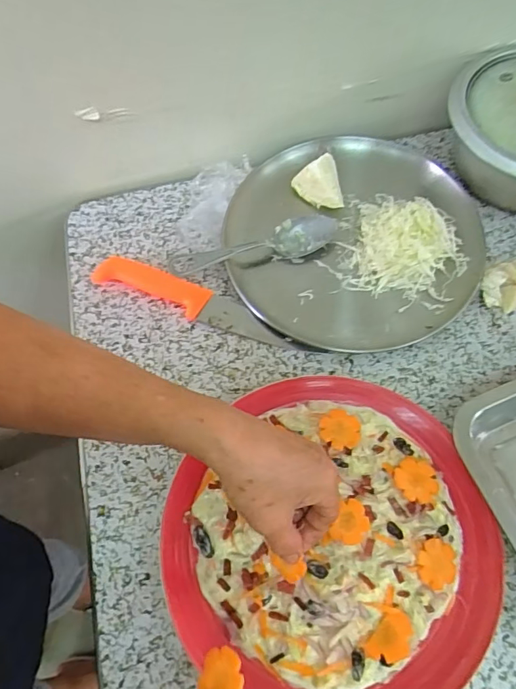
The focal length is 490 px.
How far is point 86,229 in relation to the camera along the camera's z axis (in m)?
0.57

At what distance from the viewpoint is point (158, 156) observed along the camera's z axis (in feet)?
1.90

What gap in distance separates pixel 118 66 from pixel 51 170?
16.3 cm

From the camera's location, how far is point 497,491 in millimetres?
381

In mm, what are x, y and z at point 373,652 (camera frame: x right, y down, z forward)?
(83, 221, 350)

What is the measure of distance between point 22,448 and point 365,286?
98.1cm

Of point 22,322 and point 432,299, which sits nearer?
point 22,322

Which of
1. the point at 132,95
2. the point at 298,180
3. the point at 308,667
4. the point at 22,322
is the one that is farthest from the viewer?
the point at 298,180

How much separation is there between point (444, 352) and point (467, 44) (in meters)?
0.36

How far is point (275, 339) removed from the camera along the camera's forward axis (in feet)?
1.64

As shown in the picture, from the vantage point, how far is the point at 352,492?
1.305ft

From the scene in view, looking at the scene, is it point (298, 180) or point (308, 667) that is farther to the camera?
point (298, 180)

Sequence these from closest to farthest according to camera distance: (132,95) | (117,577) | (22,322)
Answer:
(22,322)
(117,577)
(132,95)

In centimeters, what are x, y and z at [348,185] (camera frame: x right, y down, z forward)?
(10.8, -18.9, 58.1)

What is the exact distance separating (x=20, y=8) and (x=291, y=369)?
1.208ft

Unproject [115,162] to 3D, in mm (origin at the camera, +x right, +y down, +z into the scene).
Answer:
(-166, -212, 568)

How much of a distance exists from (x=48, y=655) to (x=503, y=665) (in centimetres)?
94.2

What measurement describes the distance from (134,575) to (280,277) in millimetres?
323

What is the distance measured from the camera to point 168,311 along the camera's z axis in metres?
0.52

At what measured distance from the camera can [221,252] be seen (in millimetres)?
528

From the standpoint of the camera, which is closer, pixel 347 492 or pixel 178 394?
pixel 178 394

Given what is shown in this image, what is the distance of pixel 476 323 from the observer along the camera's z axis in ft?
1.66

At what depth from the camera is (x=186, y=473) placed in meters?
0.42
